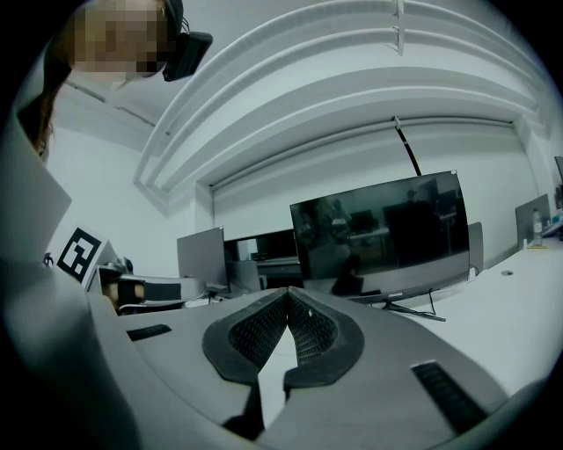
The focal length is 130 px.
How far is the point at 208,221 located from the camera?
1.199 m

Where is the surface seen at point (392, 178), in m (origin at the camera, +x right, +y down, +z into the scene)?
(0.651, -0.291, 0.669)

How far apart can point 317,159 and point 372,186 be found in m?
0.613

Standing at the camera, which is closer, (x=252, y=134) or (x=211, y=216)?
(x=252, y=134)

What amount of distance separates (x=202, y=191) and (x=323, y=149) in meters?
1.178

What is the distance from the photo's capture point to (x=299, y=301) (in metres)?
0.082

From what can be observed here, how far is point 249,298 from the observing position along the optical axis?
8.0 cm

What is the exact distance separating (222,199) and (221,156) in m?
0.417

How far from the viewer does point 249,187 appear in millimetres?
1086

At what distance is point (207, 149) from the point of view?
0.988 meters

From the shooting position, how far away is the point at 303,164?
90.3 centimetres

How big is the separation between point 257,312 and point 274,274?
3.356ft

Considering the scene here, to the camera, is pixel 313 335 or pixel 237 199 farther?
pixel 237 199

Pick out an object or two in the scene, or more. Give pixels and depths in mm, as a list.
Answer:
- wide dark monitor (383,233): 346 mm

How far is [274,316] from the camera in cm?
8.0

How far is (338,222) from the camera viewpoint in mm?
401

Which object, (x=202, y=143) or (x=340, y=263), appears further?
(x=202, y=143)

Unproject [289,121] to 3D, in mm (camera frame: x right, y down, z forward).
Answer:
(15, -680, 736)
